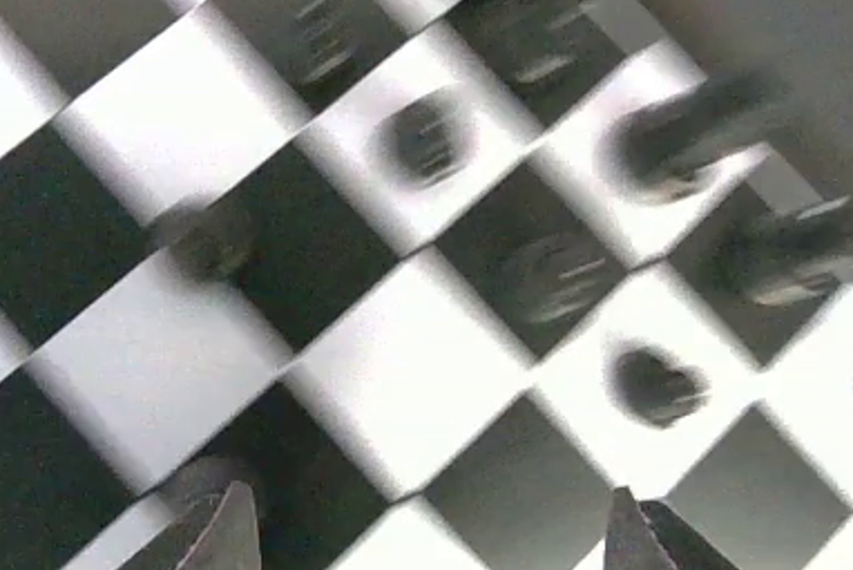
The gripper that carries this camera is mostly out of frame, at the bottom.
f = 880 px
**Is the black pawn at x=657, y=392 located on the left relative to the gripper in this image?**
No.

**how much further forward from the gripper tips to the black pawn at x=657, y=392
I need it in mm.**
About 62 mm along the axis.

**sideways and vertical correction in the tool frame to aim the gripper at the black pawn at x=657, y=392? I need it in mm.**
It's 40 mm right and 23 mm down.

